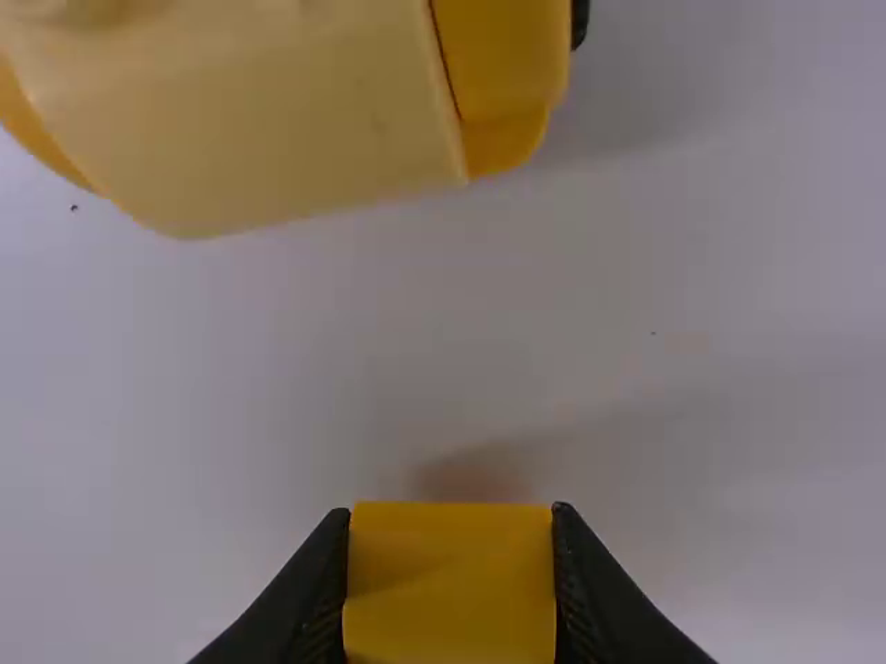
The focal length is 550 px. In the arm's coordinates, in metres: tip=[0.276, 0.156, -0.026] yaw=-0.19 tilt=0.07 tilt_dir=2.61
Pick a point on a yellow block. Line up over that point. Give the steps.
Yellow block: pixel (450, 588)
Where the gripper would land: (448, 537)
Offset right in the picture ≈ 0.002 m
Offset up in the picture ≈ 0.002 m
Picture right, in the arm's axes = (cos(yaw), sin(yaw)) = (cos(-0.19), sin(-0.19)) = (0.982, -0.189)
Picture up, in the arm's axes = (-sin(yaw), cos(yaw)) = (0.189, 0.982)
Move = offset right × picture right + offset up × picture up = 0.002 × (0.982, -0.189) + 0.002 × (0.189, 0.982) = (0.002, 0.002) m
Target = tip + move = (0.276, 0.156) + (0.002, 0.002) = (0.278, 0.158) m
Distance to move = √(0.002² + 0.002²) = 0.003 m
Lined up to begin with (within 0.02 m)? 0.003 < 0.02, so yes
